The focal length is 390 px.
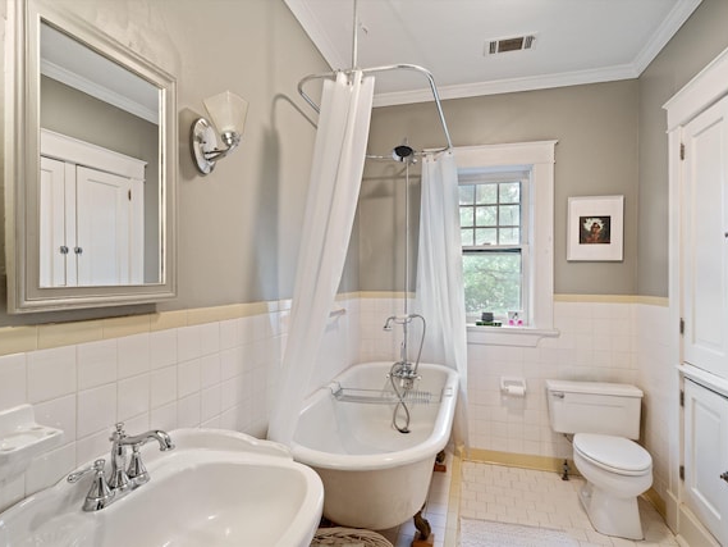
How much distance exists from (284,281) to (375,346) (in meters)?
1.42

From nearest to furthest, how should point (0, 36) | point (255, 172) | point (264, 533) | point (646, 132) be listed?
point (0, 36) < point (264, 533) < point (255, 172) < point (646, 132)

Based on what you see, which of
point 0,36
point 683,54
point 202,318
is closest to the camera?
point 0,36

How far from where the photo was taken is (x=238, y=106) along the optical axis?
1363 mm

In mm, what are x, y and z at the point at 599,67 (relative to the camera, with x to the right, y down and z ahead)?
(1596, -1400, 2729)

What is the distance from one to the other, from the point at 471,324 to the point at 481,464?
102 cm

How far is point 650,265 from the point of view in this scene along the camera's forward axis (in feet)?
8.31

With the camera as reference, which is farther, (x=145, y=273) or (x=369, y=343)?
(x=369, y=343)

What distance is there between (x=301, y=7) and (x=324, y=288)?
1564 millimetres

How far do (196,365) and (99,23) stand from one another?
1.03m

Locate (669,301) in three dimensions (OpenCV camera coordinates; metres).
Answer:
(1.73, 0.16, 2.29)

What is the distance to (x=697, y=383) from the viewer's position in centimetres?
203

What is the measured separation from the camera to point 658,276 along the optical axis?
2439mm

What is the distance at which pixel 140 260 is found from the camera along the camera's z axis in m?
1.11

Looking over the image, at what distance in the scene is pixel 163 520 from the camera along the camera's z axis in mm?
1009

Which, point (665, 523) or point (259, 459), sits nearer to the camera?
point (259, 459)

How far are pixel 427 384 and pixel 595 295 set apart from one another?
1.32m

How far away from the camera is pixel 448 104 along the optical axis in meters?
3.07

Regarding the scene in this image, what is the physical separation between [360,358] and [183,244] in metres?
2.14

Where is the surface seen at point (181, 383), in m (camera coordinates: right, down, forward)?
(-0.60, 0.36, 1.27)

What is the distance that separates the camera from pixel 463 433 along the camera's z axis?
9.47 ft

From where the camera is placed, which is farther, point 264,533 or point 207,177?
point 207,177

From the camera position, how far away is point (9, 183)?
0.78m
